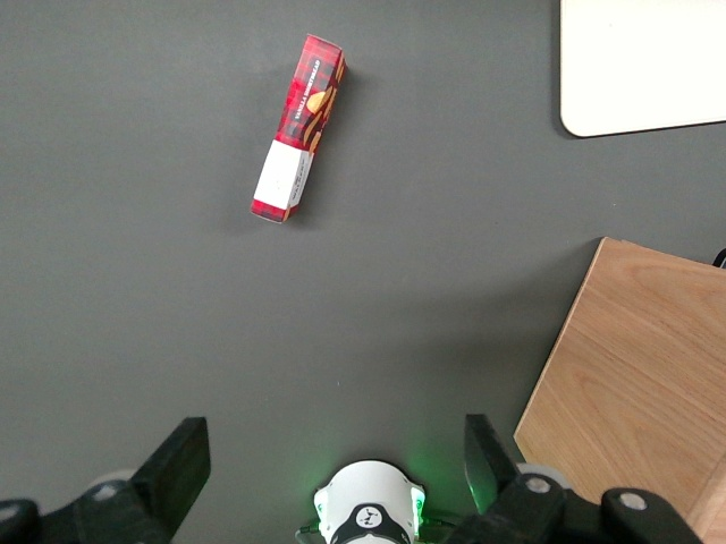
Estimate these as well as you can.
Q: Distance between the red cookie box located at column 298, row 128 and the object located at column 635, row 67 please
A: That's roughly 45.2 cm.
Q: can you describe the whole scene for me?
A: a long red plaid box with a white end lies on a plain grey surface, seen from above. there's a light wooden piece on the right and a white panel with a rounded corner at the top right. black gripper parts and a white device with a green glow show along the bottom edge.
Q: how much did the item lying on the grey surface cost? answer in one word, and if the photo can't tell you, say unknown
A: unknown
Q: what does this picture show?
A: it's a robot gripper's view down at a grey surface with a red plaid box on it, plus a wooden piece and a white panel off to the right.
